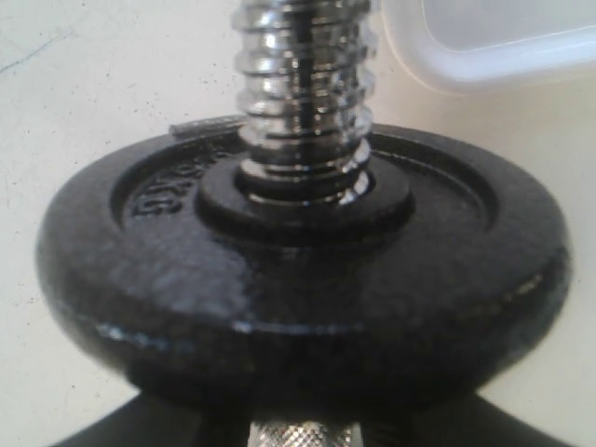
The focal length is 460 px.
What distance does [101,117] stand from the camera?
0.17m

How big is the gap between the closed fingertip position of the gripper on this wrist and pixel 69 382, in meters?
0.12

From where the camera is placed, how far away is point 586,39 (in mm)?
182

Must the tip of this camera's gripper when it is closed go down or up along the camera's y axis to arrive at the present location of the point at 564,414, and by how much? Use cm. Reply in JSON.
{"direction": "down", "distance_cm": 5.9}

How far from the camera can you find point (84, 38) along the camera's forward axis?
6.59 inches

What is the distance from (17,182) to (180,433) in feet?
0.48

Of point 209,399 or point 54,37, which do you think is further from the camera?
point 54,37

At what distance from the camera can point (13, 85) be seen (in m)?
0.17

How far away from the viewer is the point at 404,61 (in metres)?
0.18

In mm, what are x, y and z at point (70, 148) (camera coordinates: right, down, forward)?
(-84, -20, 171)

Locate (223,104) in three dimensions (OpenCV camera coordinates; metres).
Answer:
(-0.028, -0.037, 0.174)

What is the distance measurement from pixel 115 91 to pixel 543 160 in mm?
169

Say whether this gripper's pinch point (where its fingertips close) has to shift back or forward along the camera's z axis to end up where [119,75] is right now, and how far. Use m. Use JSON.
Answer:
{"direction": "forward", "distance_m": 0.050}

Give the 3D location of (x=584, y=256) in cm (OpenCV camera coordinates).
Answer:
(12.0, 2.2, 19.4)

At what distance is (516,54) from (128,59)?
0.15 m

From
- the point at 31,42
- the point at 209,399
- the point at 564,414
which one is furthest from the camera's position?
the point at 564,414

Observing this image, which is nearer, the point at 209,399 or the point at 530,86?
the point at 209,399

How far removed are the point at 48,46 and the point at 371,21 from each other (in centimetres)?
11.9

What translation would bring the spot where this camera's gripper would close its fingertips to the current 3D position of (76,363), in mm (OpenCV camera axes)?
(-88, 31, 62)

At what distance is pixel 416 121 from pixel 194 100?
8.7 cm

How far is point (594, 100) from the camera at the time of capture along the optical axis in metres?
0.19

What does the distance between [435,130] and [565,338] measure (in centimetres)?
10.5

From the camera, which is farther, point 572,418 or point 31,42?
point 572,418

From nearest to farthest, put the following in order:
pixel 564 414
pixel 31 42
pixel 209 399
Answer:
1. pixel 209 399
2. pixel 31 42
3. pixel 564 414

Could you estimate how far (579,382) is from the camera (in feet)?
0.65

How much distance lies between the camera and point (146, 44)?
170 mm

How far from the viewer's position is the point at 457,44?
179 millimetres
